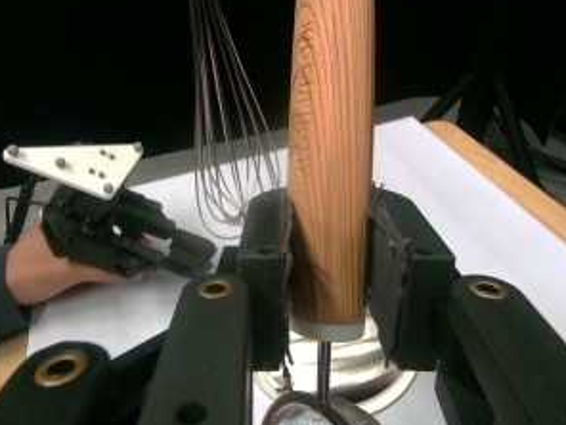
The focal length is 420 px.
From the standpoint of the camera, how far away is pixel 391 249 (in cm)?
8.3

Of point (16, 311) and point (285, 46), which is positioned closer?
point (16, 311)

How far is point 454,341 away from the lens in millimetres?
71

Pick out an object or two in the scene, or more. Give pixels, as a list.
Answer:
- small round mesh strainer [331,148]

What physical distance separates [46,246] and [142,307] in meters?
0.10

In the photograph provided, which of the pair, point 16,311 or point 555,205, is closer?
point 16,311

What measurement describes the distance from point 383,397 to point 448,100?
1350 mm

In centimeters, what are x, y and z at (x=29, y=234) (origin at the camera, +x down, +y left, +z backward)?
(1.9, 21.6, -35.4)

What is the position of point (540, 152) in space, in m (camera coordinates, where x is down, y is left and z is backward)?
(-0.214, -0.912, -1.454)

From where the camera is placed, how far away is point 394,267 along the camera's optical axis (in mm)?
81

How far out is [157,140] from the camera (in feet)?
4.41

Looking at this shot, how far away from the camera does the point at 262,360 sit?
0.08 m

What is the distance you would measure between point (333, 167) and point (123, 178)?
0.25m

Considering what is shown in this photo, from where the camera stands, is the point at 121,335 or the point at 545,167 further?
the point at 545,167

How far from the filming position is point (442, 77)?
1.55 meters

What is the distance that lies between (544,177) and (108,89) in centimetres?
145.5

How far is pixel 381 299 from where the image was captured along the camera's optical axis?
0.09 m

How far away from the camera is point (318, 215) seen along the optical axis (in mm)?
95
